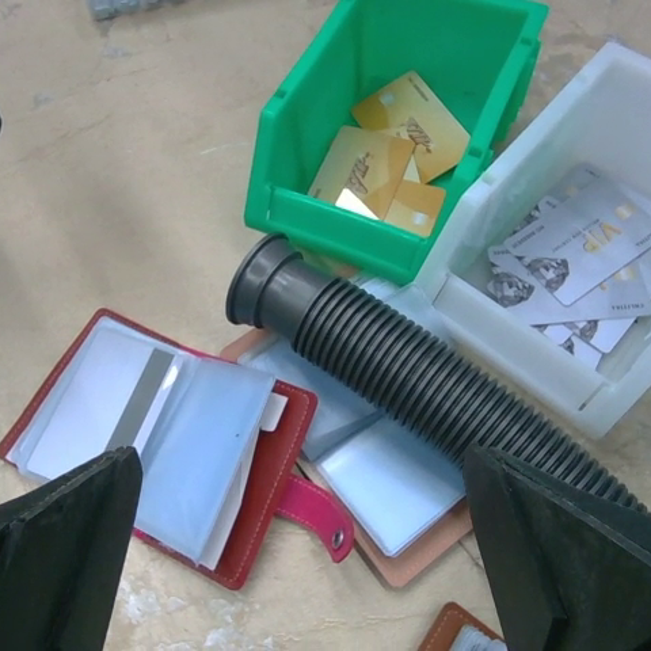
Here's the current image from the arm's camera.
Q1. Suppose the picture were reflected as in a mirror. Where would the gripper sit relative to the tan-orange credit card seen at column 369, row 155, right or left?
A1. right

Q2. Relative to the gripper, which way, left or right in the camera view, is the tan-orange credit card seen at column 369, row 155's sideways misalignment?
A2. right

